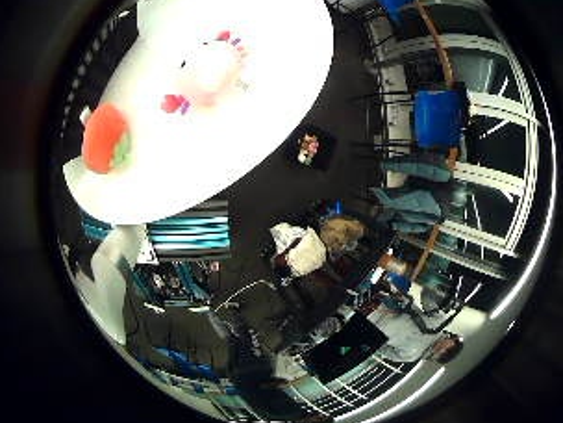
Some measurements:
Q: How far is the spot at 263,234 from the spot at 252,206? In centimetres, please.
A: 28.4 centimetres
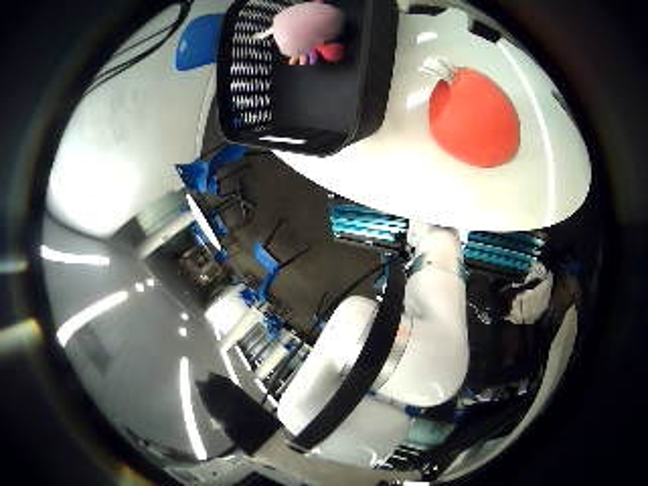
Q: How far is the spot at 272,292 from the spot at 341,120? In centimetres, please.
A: 476.9 centimetres
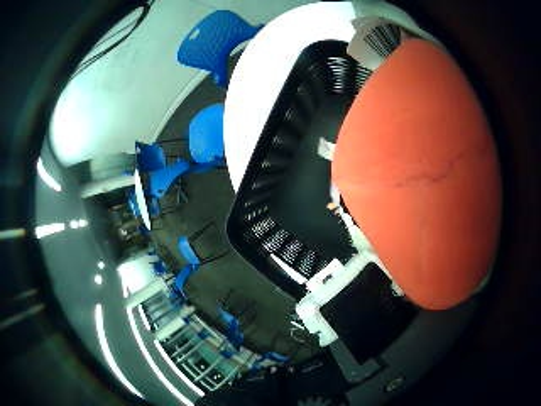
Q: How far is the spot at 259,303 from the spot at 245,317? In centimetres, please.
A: 97.2 centimetres
